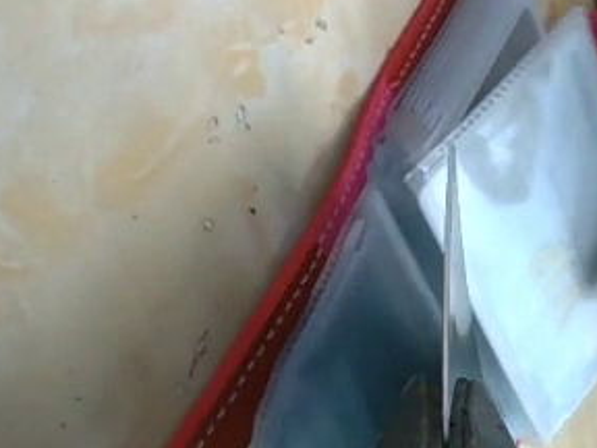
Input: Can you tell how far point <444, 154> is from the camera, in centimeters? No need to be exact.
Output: 17
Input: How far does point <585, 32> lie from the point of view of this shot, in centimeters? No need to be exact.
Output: 19
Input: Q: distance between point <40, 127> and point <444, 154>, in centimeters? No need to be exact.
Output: 8
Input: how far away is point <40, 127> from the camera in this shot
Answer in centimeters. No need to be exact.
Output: 12
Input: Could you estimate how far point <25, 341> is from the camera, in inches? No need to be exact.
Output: 5
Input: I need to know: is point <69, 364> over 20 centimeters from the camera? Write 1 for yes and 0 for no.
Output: 0
